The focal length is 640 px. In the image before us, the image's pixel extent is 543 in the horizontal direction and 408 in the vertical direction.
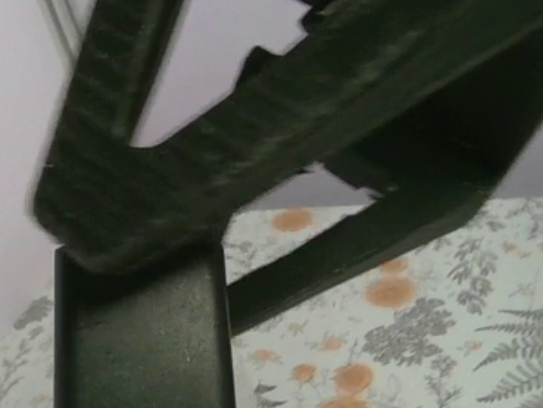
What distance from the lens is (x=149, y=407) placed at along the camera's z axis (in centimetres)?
8.5

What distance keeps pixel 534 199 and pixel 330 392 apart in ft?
0.967

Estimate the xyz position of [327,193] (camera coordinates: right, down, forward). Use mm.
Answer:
(61, -11, 778)

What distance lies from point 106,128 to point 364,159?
85 millimetres

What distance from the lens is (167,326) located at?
0.299 feet

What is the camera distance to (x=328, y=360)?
1.743ft

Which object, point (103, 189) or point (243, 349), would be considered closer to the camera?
point (103, 189)

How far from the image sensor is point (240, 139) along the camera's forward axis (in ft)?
0.242

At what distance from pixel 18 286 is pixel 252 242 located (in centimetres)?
26.9

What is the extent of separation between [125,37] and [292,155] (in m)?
0.026

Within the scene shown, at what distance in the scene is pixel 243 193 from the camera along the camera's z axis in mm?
76

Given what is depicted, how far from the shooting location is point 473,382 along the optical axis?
1.591 ft

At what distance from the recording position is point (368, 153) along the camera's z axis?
153 mm

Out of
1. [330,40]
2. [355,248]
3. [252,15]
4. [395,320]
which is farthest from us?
[252,15]

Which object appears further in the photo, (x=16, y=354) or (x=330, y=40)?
(x=16, y=354)

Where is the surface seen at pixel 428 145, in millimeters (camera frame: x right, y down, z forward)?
(34, -13, 153)

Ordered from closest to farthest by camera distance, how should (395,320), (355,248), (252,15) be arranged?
1. (355,248)
2. (395,320)
3. (252,15)

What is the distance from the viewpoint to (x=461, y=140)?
5.90 inches

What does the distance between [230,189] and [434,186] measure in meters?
0.084

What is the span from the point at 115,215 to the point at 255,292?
0.070m

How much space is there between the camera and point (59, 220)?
7.7cm

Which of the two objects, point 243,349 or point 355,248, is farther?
point 243,349

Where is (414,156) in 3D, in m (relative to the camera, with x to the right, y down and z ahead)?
(0.031, -0.010, 0.152)
